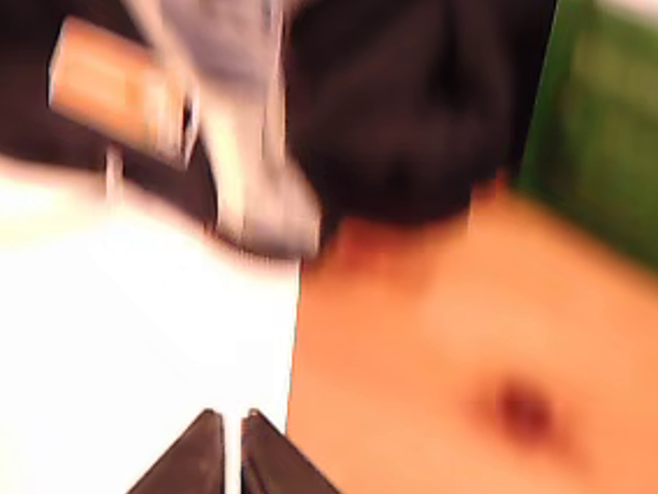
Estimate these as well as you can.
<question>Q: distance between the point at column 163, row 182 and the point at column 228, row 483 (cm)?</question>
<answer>About 40.4 cm</answer>
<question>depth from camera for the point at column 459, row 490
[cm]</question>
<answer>About 40.8 cm</answer>
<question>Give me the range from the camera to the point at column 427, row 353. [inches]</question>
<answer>About 18.1 in</answer>
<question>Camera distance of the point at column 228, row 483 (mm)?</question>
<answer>About 115 mm</answer>
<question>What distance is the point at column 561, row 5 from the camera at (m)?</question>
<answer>About 0.493 m</answer>
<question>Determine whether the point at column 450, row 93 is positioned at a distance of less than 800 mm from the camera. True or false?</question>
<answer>True</answer>
